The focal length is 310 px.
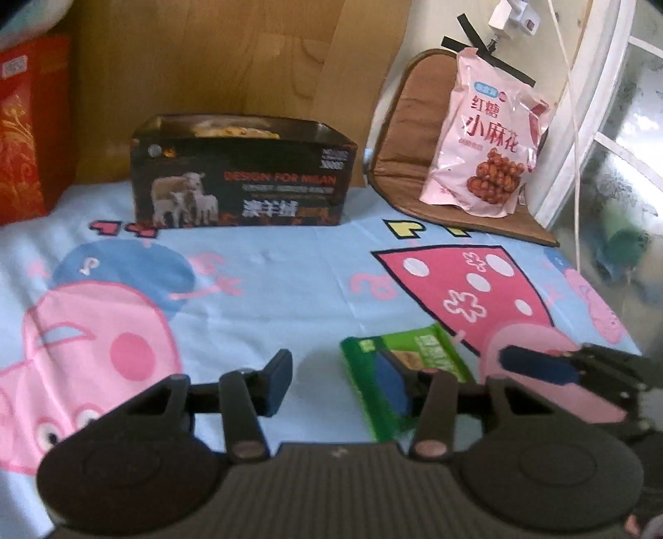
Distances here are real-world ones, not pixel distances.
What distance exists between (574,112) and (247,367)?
0.723 metres

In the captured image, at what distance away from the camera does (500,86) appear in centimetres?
30.6

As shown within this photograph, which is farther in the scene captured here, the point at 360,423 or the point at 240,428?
the point at 360,423

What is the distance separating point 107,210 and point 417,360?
0.311 m

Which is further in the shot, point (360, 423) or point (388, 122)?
point (388, 122)

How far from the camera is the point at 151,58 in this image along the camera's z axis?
0.233m

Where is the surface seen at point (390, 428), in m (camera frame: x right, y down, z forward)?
(0.028, 0.076, 0.151)

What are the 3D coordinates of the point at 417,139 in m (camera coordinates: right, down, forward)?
(0.119, -0.218, 0.419)

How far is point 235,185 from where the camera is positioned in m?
0.240

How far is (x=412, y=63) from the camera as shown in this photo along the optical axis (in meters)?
0.335

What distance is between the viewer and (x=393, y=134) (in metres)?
0.407

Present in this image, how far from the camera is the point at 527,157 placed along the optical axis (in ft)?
1.235

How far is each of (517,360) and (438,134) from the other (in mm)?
369

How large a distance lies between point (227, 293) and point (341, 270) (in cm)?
9.4

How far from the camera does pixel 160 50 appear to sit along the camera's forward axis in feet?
0.756

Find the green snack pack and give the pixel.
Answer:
(367, 375)

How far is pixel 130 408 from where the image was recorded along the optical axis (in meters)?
0.067

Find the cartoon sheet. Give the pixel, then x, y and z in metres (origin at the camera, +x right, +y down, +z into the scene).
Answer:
(269,274), at (-0.051, -0.008, 0.229)

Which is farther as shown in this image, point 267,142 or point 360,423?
point 267,142
